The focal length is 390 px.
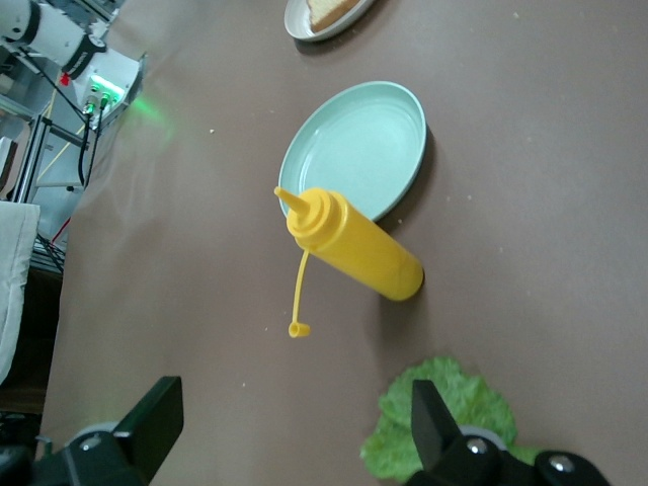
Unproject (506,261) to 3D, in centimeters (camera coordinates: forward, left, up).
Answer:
(32.5, -15.0, -1.4)

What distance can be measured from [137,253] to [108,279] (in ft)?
0.306

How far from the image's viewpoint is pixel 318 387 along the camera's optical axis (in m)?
0.390

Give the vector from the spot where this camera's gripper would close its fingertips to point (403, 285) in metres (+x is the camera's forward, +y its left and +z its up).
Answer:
(0.180, -0.078, 0.025)

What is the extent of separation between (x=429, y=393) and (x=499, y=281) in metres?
0.219

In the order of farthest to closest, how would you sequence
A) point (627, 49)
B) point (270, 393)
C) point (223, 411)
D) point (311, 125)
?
1. point (311, 125)
2. point (223, 411)
3. point (270, 393)
4. point (627, 49)

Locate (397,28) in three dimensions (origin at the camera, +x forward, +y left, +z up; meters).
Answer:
(0.514, -0.093, 0.285)

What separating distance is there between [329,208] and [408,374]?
170 millimetres

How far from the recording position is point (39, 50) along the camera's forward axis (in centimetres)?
95.3

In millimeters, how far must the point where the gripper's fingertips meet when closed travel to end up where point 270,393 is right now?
282

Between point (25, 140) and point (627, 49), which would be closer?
point (627, 49)

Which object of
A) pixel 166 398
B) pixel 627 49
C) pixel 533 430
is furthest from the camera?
pixel 627 49

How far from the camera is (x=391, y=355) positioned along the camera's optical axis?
35.6 centimetres

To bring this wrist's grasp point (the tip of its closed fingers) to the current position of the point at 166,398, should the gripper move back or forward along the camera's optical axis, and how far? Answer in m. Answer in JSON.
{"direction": "back", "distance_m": 0.029}

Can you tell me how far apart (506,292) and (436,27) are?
339 mm

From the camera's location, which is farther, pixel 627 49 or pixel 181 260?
pixel 181 260

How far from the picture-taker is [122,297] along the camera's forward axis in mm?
695

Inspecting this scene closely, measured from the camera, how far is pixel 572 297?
11.34 inches

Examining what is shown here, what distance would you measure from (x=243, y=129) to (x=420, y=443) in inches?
23.85

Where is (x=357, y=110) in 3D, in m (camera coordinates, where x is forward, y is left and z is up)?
(0.486, -0.039, 0.167)

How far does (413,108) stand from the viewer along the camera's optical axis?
1.380 feet

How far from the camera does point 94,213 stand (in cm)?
91.4

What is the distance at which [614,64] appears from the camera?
13.01 inches

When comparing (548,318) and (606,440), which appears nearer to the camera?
(606,440)

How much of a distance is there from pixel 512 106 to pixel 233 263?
38.5 centimetres

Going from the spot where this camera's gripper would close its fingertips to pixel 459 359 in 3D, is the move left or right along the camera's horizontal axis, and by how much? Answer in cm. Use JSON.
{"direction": "right", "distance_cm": 11.9}

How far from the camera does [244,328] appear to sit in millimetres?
482
